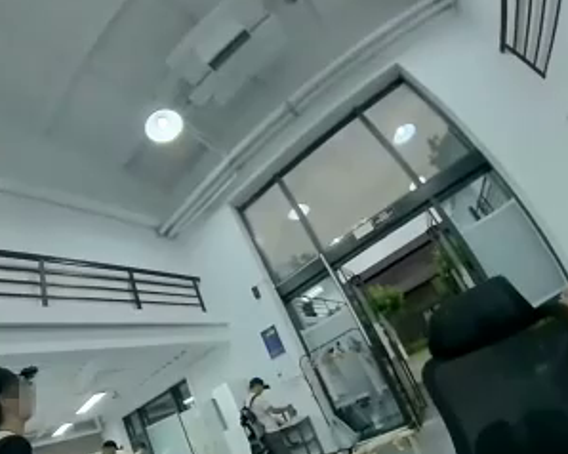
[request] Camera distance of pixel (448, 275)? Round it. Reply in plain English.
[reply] The depth is 399 cm.
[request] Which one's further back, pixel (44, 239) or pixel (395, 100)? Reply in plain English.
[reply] Pixel (395, 100) is further.
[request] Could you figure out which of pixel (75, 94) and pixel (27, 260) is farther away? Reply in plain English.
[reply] I think pixel (75, 94).
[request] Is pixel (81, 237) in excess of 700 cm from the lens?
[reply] No.
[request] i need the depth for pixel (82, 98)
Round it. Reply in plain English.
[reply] Roughly 394 cm from the viewpoint.
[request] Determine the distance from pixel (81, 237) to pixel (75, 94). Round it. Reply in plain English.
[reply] Around 220 cm.
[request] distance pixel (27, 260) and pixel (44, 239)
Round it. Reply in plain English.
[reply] Around 52 cm.
